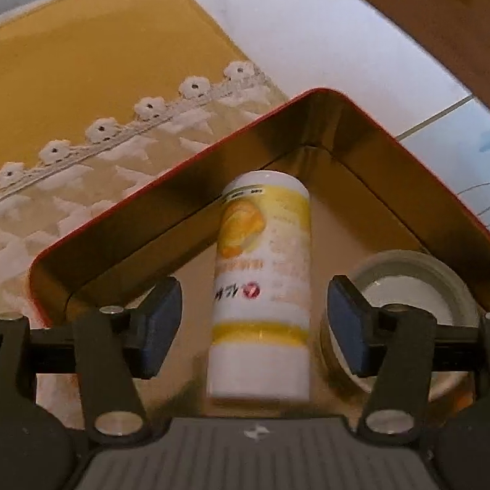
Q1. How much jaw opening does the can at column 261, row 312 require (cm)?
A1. About 4.2 cm across.

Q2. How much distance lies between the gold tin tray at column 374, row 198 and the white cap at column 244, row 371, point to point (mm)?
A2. Just about 132 mm.

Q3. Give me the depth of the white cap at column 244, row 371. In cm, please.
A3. Maybe 17.1 cm.

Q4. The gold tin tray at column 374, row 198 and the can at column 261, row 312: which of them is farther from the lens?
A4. The gold tin tray, it's more distant.

